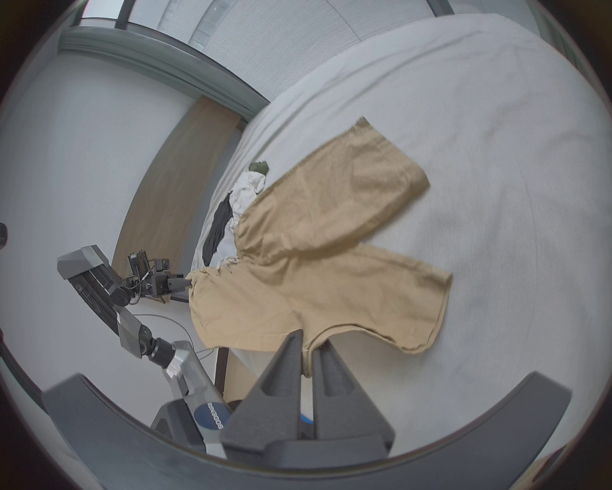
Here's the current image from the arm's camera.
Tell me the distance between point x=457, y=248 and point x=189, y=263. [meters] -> 1.166 m
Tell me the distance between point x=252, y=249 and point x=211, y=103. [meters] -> 1.402 m
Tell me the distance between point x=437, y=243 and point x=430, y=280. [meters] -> 0.045 m
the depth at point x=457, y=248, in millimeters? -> 146 mm
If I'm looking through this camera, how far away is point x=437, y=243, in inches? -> 6.5 in
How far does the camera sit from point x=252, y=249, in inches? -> 15.9 in
